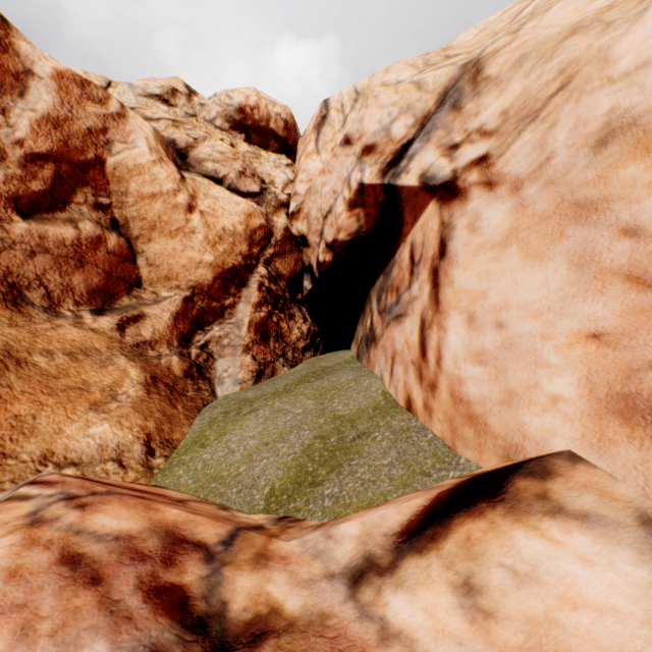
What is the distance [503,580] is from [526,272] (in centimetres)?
306

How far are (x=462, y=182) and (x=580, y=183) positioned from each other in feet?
6.50

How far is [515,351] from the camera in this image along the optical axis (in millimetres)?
3785

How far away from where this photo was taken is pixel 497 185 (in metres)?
4.46

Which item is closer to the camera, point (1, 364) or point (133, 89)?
point (1, 364)

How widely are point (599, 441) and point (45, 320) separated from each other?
8568 mm

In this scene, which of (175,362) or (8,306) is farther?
(175,362)

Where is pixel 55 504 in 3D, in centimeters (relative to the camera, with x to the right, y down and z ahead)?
(-297, 196, 358)

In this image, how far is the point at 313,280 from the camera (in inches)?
434

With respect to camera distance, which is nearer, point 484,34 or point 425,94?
point 425,94

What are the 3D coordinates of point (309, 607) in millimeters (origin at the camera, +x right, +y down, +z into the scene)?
(-126, 2115, 2447)

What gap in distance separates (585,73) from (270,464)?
22.4 ft

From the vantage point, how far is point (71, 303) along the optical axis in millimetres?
6812

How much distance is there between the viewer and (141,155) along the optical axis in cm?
761

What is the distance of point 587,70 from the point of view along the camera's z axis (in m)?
3.68

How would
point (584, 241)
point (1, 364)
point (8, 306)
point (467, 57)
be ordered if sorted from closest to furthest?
point (584, 241)
point (1, 364)
point (8, 306)
point (467, 57)

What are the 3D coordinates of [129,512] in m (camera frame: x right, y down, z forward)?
(-2.10, 2.00, 3.49)

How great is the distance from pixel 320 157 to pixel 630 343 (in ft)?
32.5

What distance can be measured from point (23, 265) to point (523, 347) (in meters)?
8.48

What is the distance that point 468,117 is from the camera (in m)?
5.46

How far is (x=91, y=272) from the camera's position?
723 cm

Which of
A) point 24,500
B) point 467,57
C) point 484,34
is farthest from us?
point 484,34

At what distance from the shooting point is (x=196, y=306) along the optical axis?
9.05m
